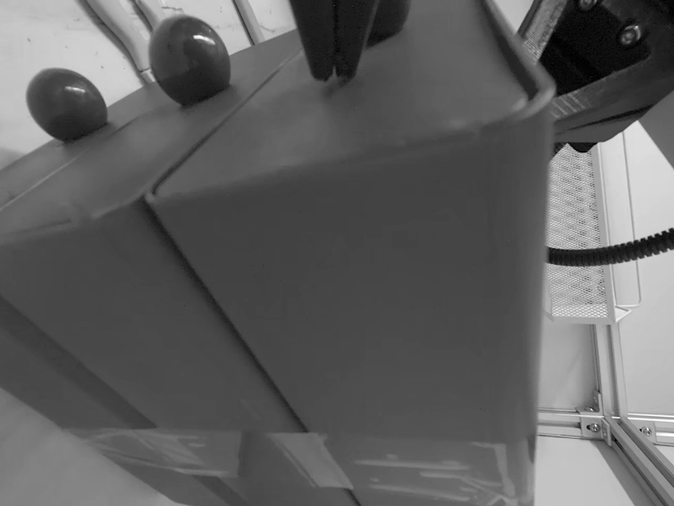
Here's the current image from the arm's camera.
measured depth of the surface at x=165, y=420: 13.5 cm
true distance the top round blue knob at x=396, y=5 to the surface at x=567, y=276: 47.8 cm
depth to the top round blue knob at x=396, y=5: 10.4 cm
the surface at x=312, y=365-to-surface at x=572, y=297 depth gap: 36.0 cm
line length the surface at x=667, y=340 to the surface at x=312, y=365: 64.1 cm
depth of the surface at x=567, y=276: 47.1 cm
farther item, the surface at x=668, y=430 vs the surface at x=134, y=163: the surface at x=668, y=430
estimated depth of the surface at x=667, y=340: 50.4 cm
